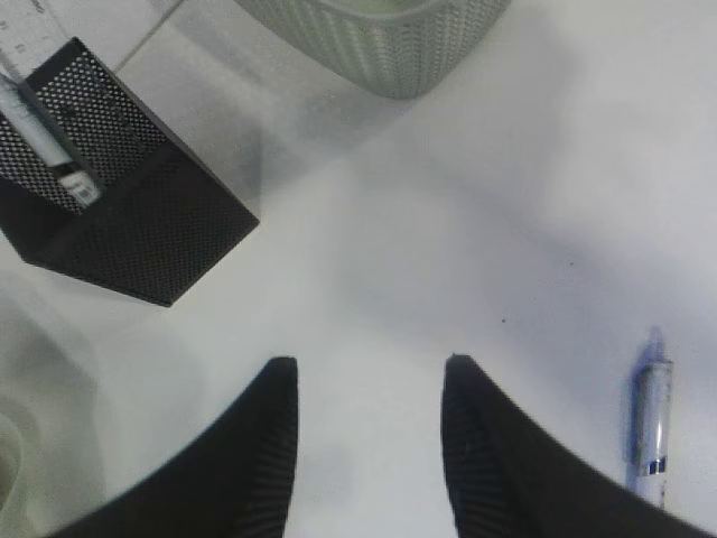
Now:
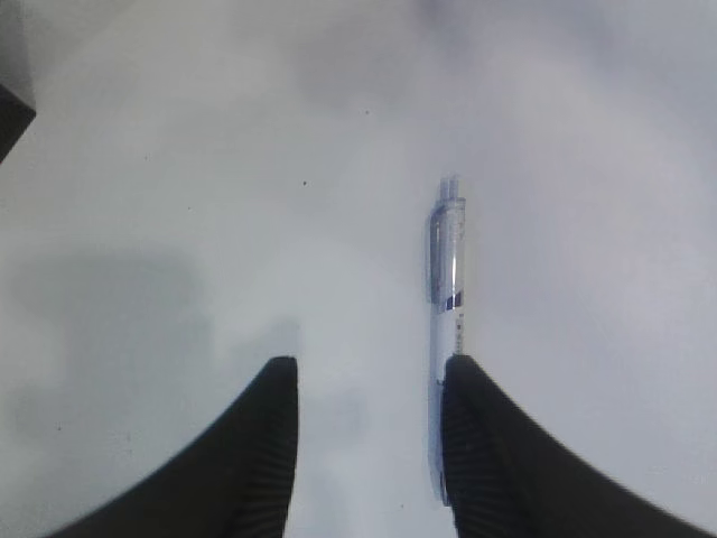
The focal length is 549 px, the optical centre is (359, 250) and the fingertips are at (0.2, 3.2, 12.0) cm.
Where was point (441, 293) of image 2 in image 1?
[644, 455]
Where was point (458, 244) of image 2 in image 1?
[665, 407]
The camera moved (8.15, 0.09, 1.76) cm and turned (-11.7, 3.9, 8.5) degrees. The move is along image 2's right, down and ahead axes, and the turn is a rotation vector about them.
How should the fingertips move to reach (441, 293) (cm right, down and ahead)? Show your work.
Match in image 1: (644, 455)
Lens distortion: small
Corrected for the turn = (644, 455) rotated by (11.7, -3.9, -8.5) degrees = (604, 293)
Disparity in x = 604 - 441 = 163 px
Pixels from centre = 604 - 359 = 245 px
Depth = (focal length * move right - pixels from centre * move ahead) / disparity = (549 * 8.15 - 245 * 1.76) / 163 = (4474.35 - 431.2) / 163 = 4043.15 / 163 = 24.8 cm
Right of the camera = (x - centre x) * depth / focal length = (441 - 359) * 24.8 / 549 = 3.7 cm
Down from the camera = (y - centre y) * depth / focal length = (293 - 250) * 24.8 / 549 = 1.9 cm
Offset = (right, down, depth) - fingertips = (3.7, 1.9, 24.8) - (0.2, 3.2, 12.0) = (3.5, -1.3, 12.8) cm
Is that point where the fingertips would close? no
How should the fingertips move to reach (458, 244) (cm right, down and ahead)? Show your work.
Match in image 1: (665, 407)
Lens distortion: small
Corrected for the turn = (665, 407) rotated by (11.7, -3.9, -8.5) degrees = (621, 247)
Disparity in x = 621 - 458 = 163 px
Pixels from centre = 621 - 359 = 262 px
Depth = (focal length * move right - pixels from centre * move ahead) / disparity = (549 * 8.15 - 262 * 1.76) / 163 = (4474.35 - 461.12) / 163 = 4013.23 / 163 = 24.6 cm
Right of the camera = (x - centre x) * depth / focal length = (458 - 359) * 24.6 / 549 = 4.4 cm
Down from the camera = (y - centre y) * depth / focal length = (244 - 250) * 24.6 / 549 = -0.3 cm
Offset = (right, down, depth) - fingertips = (4.4, -0.3, 24.6) - (0.2, 3.2, 12.0) = (4.2, -3.5, 12.6) cm
Is that point where the fingertips would close? no
